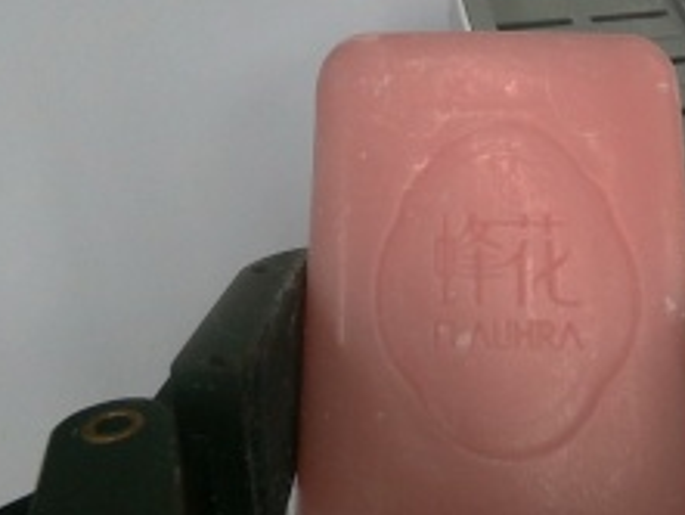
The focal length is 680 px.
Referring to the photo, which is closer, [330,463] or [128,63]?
[330,463]

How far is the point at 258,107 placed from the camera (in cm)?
23.1

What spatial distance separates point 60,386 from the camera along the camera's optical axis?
0.209m

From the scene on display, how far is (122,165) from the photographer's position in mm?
232

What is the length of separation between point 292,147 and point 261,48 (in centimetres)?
4.2

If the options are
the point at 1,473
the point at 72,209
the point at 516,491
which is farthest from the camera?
the point at 72,209

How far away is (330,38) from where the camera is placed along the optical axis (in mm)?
236

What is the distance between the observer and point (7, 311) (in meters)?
0.221

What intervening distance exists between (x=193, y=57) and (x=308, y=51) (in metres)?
0.040

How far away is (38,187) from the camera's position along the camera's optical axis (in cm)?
23.5

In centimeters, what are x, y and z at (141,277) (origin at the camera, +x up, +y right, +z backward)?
(-0.6, -6.0, -21.7)

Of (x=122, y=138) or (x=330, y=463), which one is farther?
(x=122, y=138)

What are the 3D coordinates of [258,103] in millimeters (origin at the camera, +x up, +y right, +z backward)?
(51, -27, -232)

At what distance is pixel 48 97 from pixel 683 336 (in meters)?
0.231

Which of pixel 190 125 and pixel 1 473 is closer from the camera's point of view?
pixel 1 473

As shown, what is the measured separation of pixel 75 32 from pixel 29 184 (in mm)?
60

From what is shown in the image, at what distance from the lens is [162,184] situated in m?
0.227

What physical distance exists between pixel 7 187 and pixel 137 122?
0.152 feet

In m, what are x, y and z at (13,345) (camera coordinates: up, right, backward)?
(-0.027, -0.097, -0.216)

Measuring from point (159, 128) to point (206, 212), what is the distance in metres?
0.037

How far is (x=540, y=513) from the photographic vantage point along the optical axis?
74 millimetres

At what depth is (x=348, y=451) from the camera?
8.0cm

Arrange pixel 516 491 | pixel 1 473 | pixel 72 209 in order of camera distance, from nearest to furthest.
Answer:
pixel 516 491 < pixel 1 473 < pixel 72 209
